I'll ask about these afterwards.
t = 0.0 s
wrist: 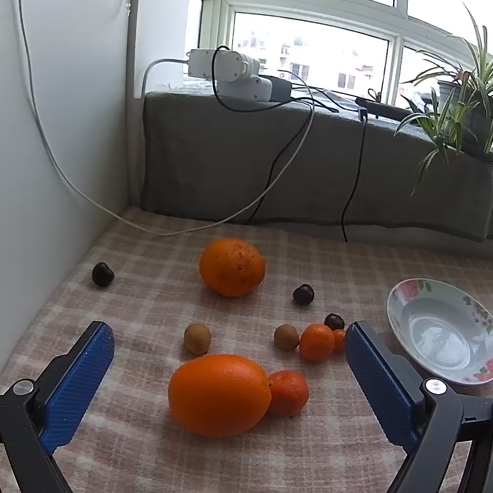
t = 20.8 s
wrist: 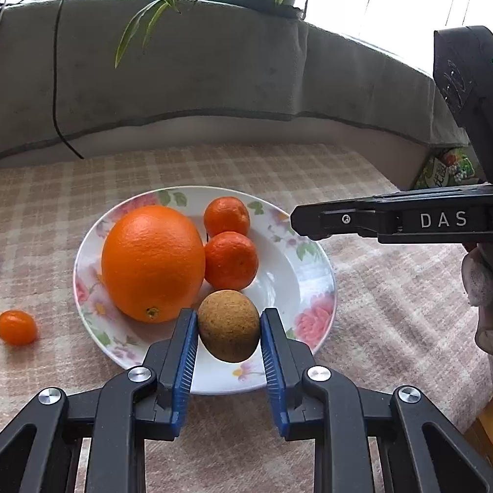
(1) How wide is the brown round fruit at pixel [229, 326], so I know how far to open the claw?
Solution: 2.3 centimeters.
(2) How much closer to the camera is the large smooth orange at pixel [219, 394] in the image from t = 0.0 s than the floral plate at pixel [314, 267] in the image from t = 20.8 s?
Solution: 4.0 centimeters.
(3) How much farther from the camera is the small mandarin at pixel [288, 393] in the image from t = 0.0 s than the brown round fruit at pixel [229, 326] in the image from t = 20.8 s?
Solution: 10.4 centimeters.
